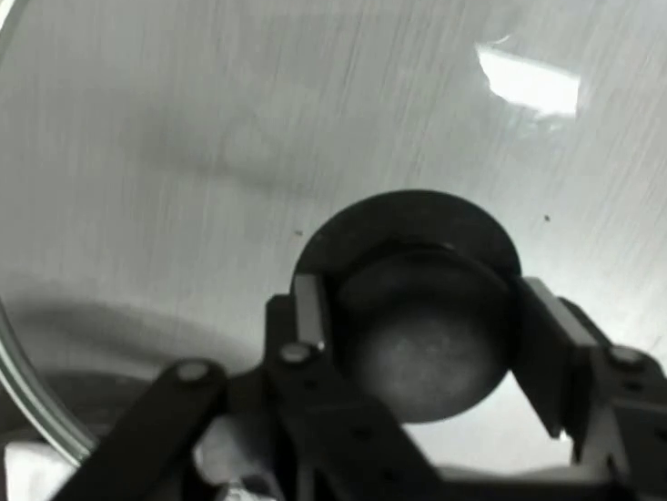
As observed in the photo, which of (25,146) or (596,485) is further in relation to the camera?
(25,146)

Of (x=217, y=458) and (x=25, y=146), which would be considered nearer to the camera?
(x=217, y=458)

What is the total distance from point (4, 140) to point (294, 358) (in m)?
0.282

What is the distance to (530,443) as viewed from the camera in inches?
15.52

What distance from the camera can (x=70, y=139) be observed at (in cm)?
33.5

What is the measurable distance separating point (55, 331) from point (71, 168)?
10.4cm

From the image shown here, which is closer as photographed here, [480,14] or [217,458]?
[217,458]

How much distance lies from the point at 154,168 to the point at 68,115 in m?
0.050

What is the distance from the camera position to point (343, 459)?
9.2 cm

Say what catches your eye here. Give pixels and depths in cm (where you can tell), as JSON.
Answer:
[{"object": "glass lid", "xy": [381, 131]}, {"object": "dark knob", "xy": [421, 369], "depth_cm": 15.6}]

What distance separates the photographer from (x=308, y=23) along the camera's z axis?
30.3 cm

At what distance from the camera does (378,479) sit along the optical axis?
8.8cm

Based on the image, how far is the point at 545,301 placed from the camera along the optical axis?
154 millimetres

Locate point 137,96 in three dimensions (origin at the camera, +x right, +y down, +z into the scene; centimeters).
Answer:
(-9.7, -7.6, 32.3)

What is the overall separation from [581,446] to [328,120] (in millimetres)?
221

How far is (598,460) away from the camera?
0.112 m

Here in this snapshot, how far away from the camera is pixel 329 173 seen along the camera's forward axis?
334 mm

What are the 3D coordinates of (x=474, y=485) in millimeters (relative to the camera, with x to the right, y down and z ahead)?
(20, 34, 97)
